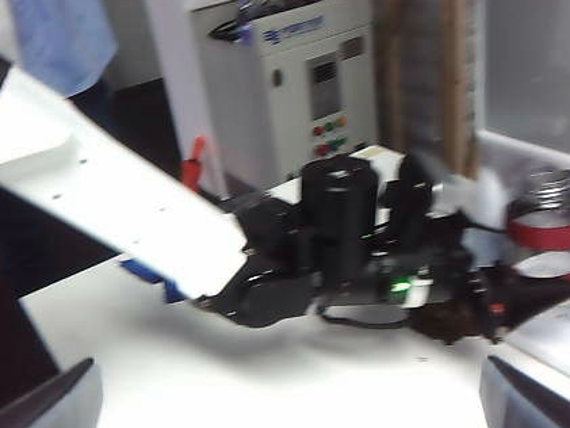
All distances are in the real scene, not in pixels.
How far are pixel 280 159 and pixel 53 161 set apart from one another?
1.712 meters

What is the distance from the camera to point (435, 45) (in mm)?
2222

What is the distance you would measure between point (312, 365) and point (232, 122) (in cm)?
169.0

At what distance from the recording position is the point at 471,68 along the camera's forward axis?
2280 millimetres

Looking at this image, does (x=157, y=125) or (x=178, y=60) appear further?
(x=157, y=125)

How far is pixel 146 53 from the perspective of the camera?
3.881 m

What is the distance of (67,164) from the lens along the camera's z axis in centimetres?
41.4

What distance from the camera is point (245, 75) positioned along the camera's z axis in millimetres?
2021

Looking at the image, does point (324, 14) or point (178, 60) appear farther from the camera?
point (178, 60)

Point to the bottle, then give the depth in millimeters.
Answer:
(553, 228), 482 millimeters

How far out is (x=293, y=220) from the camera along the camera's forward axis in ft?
1.607

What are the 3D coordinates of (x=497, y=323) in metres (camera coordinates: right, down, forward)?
(0.158, 0.081, 0.460)

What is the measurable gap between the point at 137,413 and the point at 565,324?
0.418 m

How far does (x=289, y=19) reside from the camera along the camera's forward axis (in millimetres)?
1928

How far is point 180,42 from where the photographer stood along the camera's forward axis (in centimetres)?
221.6

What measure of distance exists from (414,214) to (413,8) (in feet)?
6.304

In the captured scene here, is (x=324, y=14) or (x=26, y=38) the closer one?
(x=26, y=38)

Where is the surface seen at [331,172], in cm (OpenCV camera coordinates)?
(3.5, -3.1, 46.6)
